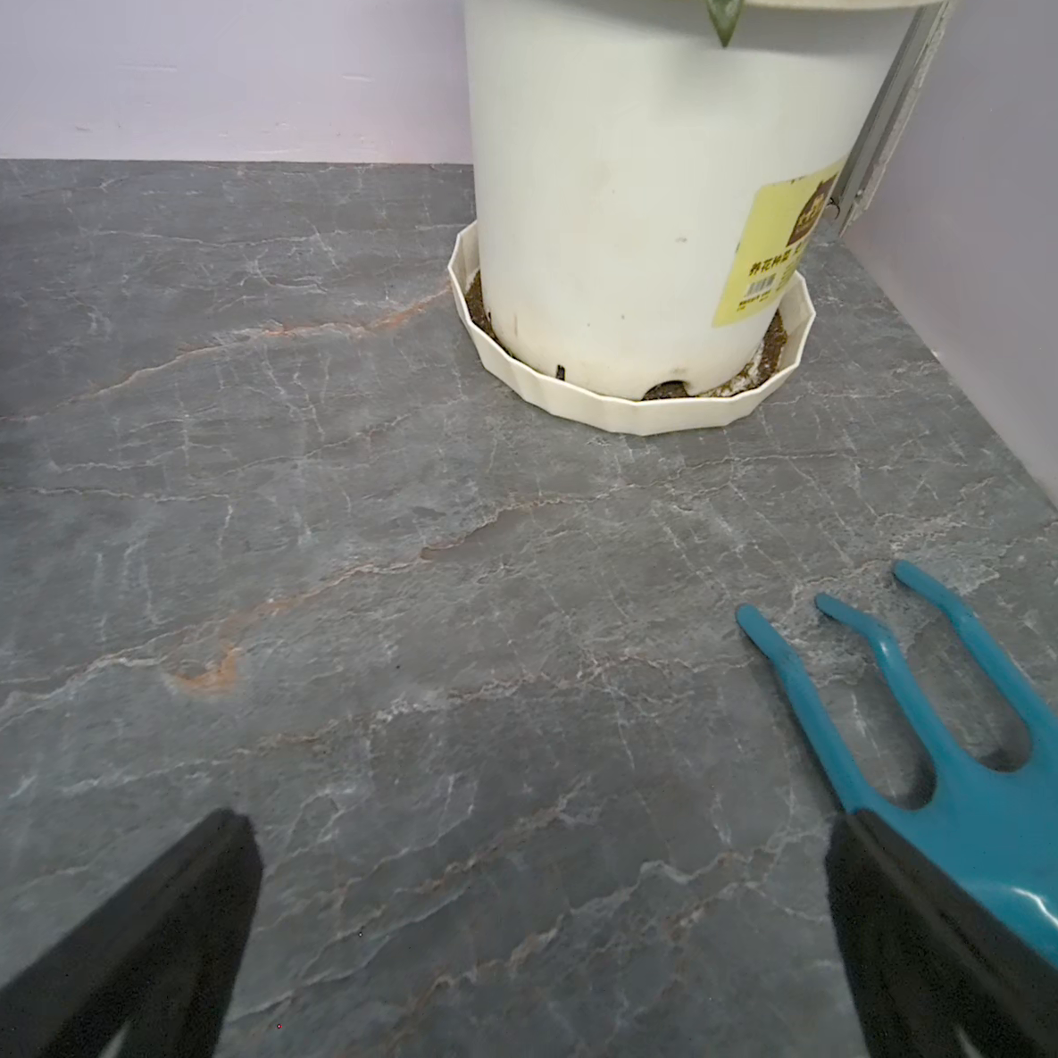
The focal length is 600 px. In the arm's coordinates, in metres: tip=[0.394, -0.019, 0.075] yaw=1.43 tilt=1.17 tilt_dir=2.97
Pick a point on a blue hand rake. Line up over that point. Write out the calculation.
Blue hand rake: at (972, 803)
Going straight down, the gripper lands at: (521, 917)
Gap right in the image ≈ 0.117 m
Gap up in the image ≈ 0.025 m
Image right, in the arm's axes = (cos(yaw), sin(yaw)) = (cos(1.43), sin(1.43)) = (0.140, 0.990)
Image up, in the arm's axes = (-sin(yaw), cos(yaw)) = (-0.990, 0.140)
Move = gap right × image right + gap up × image up = 0.117 × (0.140, 0.990) + 0.025 × (-0.990, 0.140) = (-0.008, 0.119) m
New position = tip + move = (0.394, -0.019) + (-0.008, 0.119) = (0.386, 0.100) m
Distance to move = √((-0.008)² + 0.119²) = 0.119 m
Lined up before moving (within 0.02 m)? 0.119 ≥ 0.02, so no
